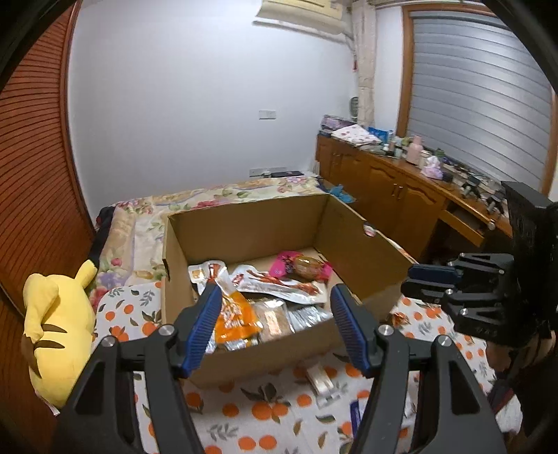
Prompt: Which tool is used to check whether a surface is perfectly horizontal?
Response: A spirit level

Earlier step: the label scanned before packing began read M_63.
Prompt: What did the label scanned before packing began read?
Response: The scanned label read M_63.

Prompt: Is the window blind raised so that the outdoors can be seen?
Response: No, it is closed.

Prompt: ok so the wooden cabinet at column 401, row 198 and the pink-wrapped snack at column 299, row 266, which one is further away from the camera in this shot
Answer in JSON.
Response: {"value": "wooden cabinet"}

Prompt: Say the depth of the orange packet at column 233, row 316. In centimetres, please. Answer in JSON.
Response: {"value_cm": 28.7}

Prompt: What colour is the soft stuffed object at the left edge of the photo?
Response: Yellow

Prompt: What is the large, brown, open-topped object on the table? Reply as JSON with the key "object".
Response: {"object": "cardboard box"}

